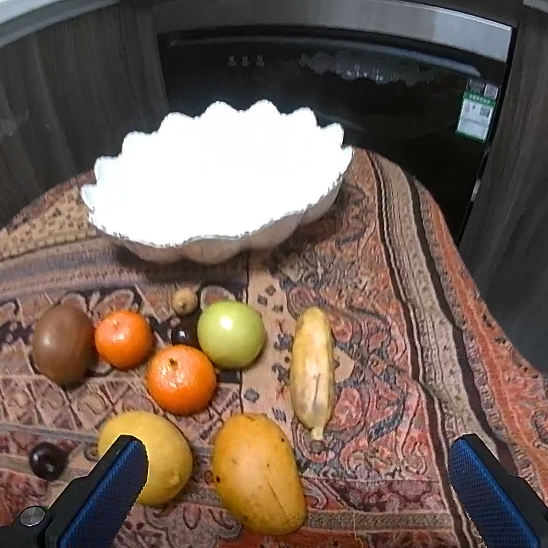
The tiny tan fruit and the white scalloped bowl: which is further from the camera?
the white scalloped bowl
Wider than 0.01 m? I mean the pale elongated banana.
yep
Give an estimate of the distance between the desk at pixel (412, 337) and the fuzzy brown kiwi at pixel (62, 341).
0.27 m
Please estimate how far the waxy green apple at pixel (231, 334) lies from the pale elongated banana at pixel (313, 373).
0.06 m
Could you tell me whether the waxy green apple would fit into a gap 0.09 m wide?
yep
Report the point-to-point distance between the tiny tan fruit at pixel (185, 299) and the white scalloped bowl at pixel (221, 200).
0.16 m
